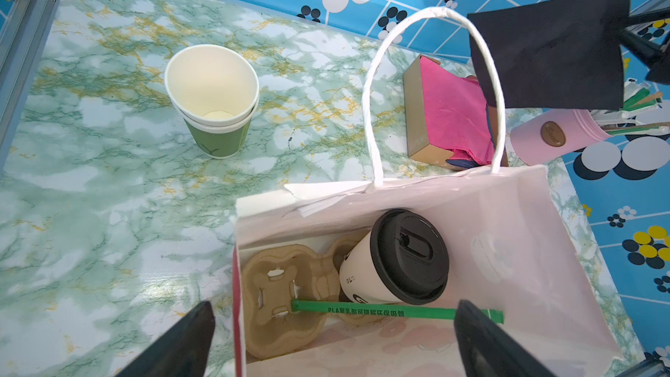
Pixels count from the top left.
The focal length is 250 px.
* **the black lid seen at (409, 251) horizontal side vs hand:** right
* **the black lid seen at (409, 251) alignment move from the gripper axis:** right 7.7 cm, down 7.9 cm
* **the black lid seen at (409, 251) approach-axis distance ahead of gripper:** 11.7 cm
